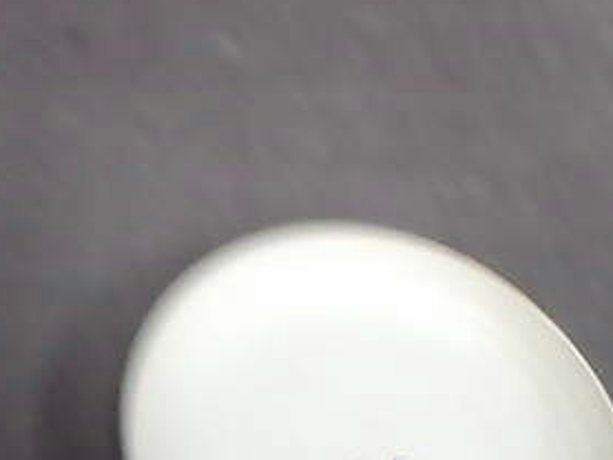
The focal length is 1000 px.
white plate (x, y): x=383, y=425
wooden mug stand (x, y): no wooden mug stand in this image
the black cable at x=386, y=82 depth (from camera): black cable not visible
